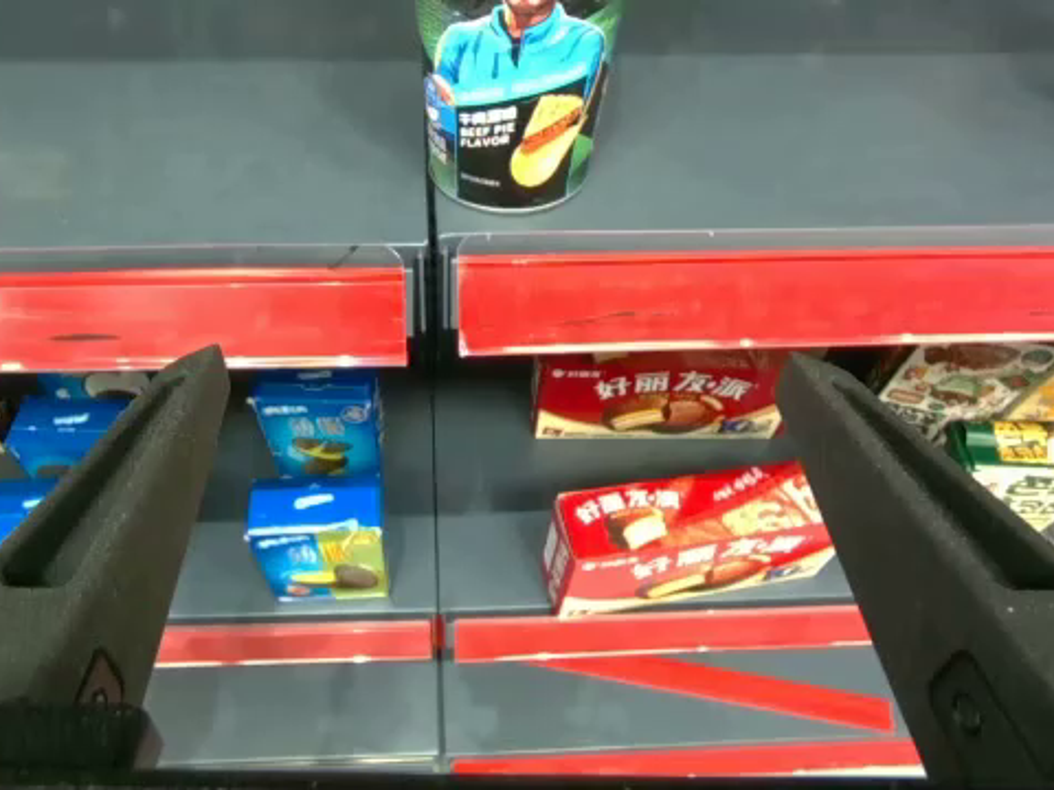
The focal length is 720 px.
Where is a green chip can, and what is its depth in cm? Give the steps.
Position in the image: (517, 99)
Edges: (424, 106), (600, 106)
Apparent size = 600 - 424 = 176 px
Physical size ≈ 6.2 cm
Depth = focal length × physical size / apparent size = 720 × 6.2 / 176 = 25.4 cm
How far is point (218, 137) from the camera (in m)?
0.33
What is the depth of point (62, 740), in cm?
6.2
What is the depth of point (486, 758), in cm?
58.7
